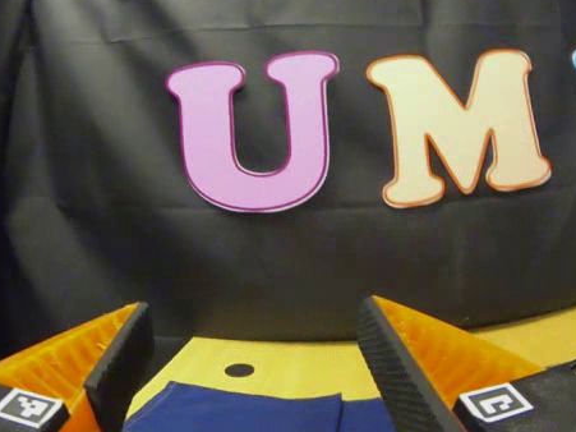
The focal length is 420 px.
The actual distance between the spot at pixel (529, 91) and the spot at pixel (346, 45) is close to 374 mm.
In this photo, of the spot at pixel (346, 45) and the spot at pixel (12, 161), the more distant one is the spot at pixel (12, 161).
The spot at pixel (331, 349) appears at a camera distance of 801 mm.
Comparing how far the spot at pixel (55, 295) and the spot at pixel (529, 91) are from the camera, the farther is the spot at pixel (55, 295).
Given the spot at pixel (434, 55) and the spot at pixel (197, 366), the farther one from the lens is the spot at pixel (197, 366).
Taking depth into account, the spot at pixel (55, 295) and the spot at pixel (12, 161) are 361 mm apart.
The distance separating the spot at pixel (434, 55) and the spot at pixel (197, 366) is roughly 799 mm.
